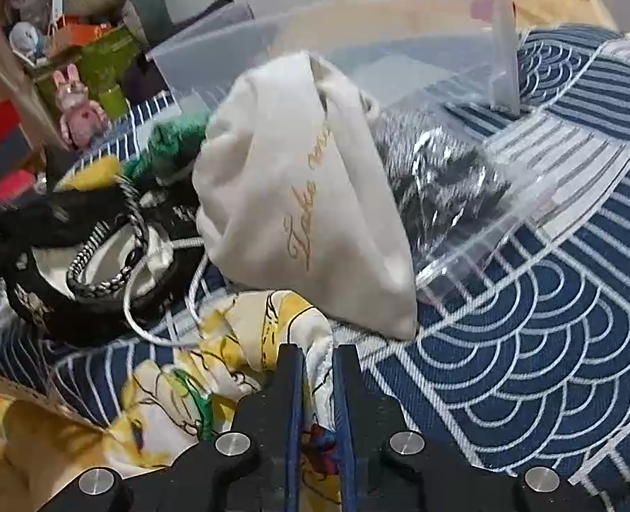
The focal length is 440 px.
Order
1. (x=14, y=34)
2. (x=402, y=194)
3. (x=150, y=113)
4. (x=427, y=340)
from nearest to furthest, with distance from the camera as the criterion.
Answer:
(x=427, y=340) → (x=402, y=194) → (x=150, y=113) → (x=14, y=34)

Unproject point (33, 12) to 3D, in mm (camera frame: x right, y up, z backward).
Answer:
(-1293, 1123, -1472)

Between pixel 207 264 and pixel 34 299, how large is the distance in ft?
0.29

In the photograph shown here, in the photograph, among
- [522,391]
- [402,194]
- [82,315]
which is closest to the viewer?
[522,391]

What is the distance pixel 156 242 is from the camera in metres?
0.20

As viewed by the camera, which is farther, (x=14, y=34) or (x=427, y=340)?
(x=14, y=34)

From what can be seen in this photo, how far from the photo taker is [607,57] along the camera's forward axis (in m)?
0.20

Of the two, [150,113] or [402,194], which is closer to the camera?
[402,194]

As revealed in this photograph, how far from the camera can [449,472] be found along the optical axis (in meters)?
0.07

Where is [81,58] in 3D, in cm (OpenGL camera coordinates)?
(-87.4, 74.0, -135.3)

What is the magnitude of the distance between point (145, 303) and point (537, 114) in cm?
22.3

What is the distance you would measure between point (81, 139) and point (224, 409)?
3.847ft

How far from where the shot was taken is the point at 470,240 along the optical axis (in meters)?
0.15

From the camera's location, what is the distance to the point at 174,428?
0.378 feet

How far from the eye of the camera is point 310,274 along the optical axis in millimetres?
140

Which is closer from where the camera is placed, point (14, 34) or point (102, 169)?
point (102, 169)

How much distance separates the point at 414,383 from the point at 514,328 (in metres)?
0.04

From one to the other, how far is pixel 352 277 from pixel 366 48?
6.10 inches

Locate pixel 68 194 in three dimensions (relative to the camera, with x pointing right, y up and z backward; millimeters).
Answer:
(-115, 29, -180)

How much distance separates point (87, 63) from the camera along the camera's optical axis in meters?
1.36

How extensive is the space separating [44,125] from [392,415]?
197.8cm

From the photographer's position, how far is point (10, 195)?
31.26 inches

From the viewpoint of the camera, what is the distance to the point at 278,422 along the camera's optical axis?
0.275 ft
